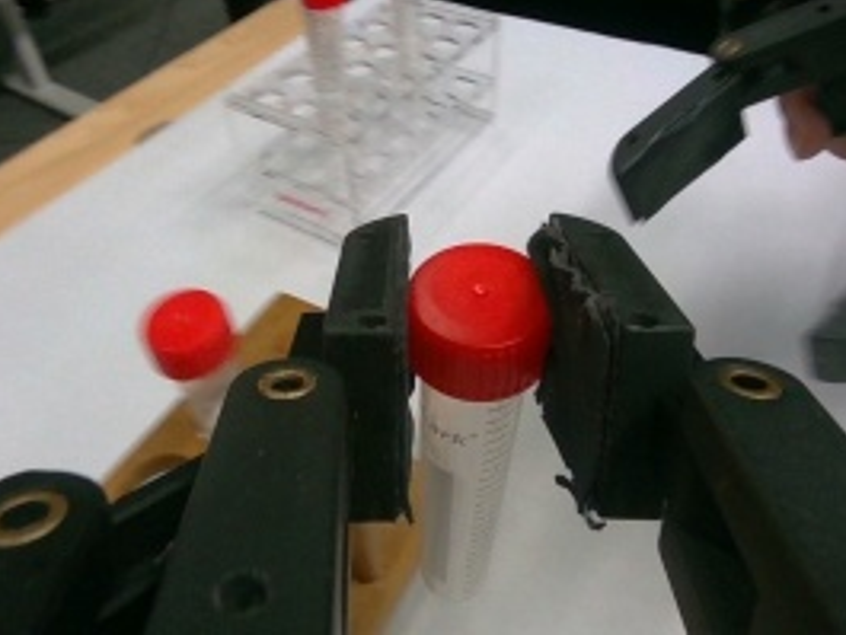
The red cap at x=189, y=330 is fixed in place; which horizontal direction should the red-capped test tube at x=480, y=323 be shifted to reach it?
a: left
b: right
a

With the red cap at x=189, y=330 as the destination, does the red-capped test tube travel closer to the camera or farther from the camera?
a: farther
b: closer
a

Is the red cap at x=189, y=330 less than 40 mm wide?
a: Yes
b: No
a

